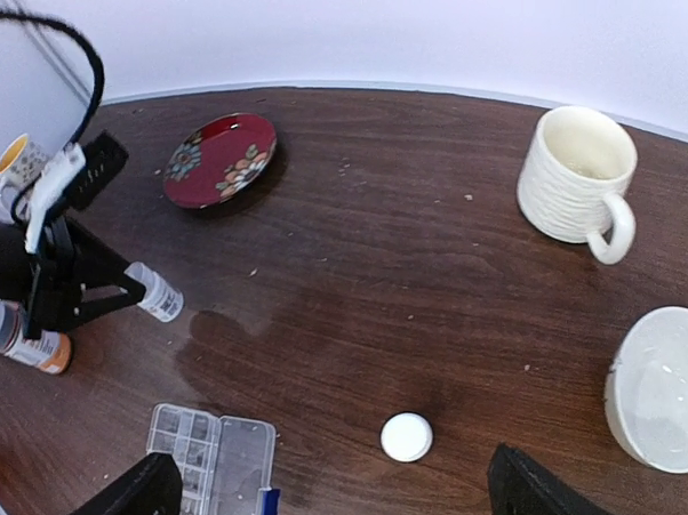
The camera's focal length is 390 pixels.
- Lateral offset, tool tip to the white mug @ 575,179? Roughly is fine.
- right by 19 centimetres
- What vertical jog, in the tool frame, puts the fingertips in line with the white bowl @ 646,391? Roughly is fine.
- down by 9 centimetres
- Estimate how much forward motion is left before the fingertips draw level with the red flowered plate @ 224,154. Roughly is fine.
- 43 centimetres
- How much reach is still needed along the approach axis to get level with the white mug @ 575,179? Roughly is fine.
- 20 centimetres
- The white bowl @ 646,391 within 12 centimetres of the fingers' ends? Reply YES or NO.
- NO
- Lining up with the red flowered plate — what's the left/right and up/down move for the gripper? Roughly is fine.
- left by 14 centimetres, up by 4 centimetres
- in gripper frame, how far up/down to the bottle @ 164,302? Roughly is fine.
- down by 7 centimetres
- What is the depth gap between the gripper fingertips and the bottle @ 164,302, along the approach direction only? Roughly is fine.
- 22 centimetres
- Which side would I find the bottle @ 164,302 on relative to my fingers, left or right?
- left
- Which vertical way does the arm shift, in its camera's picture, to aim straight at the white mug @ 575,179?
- up
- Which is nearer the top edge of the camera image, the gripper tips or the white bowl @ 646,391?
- the white bowl @ 646,391
